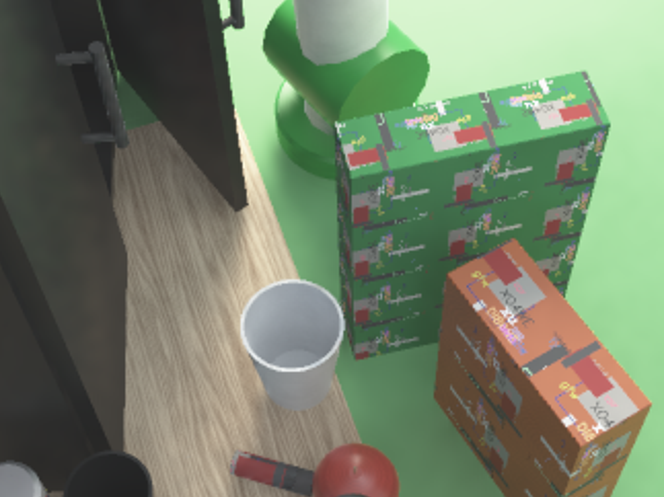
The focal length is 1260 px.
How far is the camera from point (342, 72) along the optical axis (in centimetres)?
109.5

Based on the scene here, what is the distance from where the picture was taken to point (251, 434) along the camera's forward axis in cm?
107.6

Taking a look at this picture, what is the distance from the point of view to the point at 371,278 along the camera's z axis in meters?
0.993

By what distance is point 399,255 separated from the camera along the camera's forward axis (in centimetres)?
97.4

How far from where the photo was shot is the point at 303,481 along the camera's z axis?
1.032 metres

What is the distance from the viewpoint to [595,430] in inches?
33.29

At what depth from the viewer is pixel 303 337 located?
3.598 ft

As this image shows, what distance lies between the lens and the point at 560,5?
132.0 cm

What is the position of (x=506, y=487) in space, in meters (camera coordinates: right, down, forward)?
(0.140, 0.192, 1.027)

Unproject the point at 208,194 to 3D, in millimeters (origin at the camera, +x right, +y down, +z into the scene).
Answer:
(-119, -52, 1206)

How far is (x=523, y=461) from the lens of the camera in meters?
0.959

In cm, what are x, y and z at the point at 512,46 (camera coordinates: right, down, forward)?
(18.5, -20.7, 129.2)
